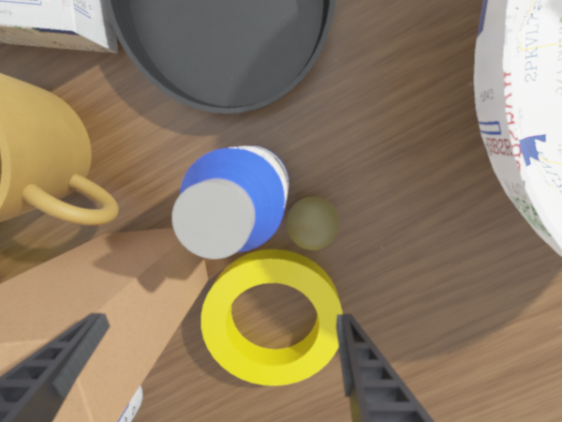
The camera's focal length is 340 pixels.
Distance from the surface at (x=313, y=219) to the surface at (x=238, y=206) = 11 centimeters
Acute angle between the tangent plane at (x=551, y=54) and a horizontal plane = 0°
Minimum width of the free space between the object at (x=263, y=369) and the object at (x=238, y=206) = 3 centimeters
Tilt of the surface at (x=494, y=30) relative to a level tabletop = 81°
